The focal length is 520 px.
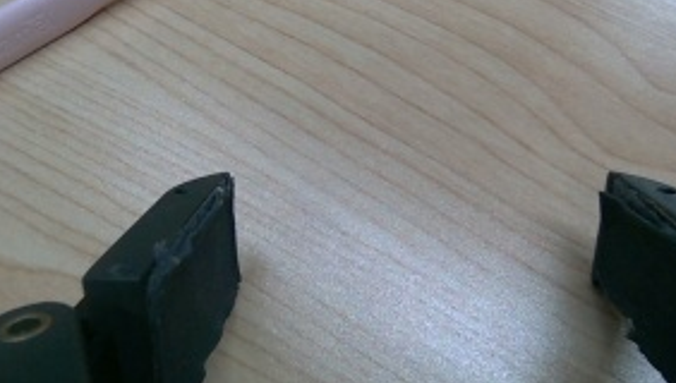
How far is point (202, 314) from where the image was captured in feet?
0.251

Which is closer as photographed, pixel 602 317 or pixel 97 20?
pixel 602 317

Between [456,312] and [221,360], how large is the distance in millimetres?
46

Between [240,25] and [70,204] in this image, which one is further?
[240,25]

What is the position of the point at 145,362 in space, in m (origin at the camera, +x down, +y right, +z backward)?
(0.020, -0.023, -0.064)

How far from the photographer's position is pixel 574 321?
100 mm

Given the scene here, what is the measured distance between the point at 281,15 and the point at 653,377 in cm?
12.2

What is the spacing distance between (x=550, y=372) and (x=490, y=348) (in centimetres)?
1.2

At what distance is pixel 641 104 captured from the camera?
0.122 meters

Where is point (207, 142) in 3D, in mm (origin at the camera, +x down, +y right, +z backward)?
(-12, -31, -125)

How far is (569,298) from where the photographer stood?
0.103 metres

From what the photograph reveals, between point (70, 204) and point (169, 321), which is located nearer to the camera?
point (169, 321)

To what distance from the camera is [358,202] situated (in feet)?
0.378

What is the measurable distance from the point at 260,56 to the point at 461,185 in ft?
0.204

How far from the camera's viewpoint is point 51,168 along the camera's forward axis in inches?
4.88

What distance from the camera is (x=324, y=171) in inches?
4.69

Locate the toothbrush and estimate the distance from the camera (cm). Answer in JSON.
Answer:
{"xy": [56, 3], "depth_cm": 14.2}

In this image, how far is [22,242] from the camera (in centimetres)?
11.6
